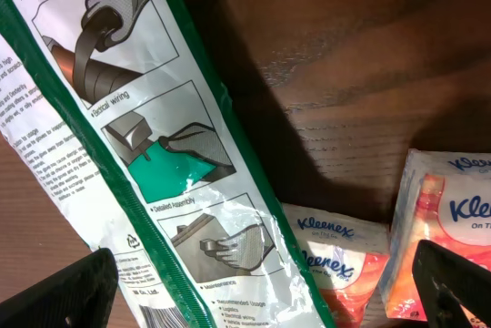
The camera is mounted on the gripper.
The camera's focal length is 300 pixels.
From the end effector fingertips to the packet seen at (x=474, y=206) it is 3.1 inches.
